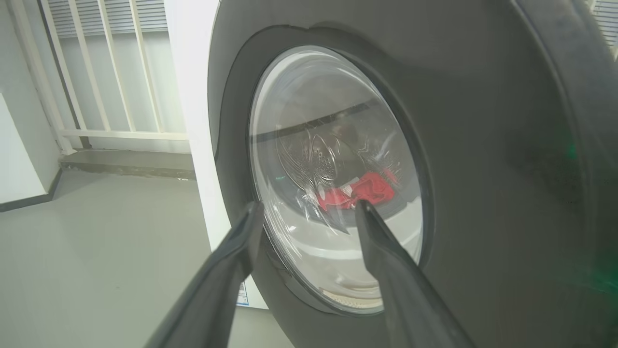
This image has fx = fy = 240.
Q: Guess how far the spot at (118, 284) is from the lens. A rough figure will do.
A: about 69 centimeters
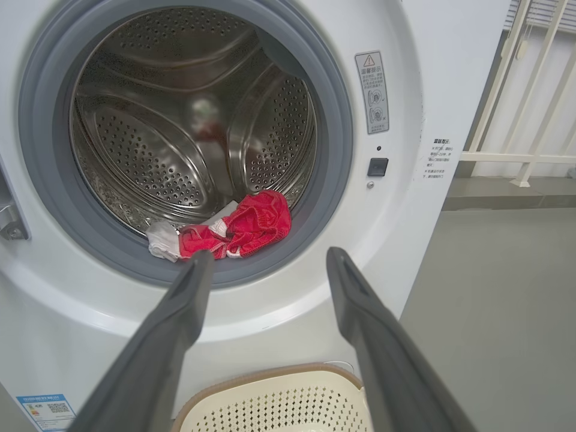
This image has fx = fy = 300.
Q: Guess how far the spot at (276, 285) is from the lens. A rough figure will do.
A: about 41 centimeters
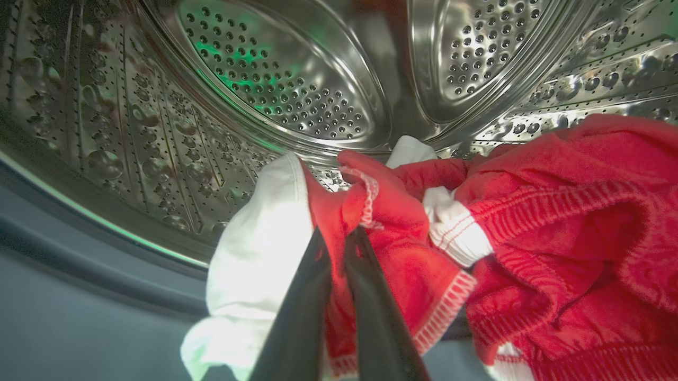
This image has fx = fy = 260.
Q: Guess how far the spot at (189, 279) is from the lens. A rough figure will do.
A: about 15 centimeters
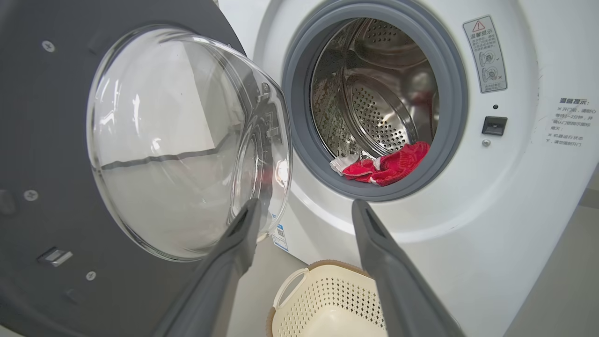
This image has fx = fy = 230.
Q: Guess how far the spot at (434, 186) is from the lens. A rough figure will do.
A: about 35 centimeters
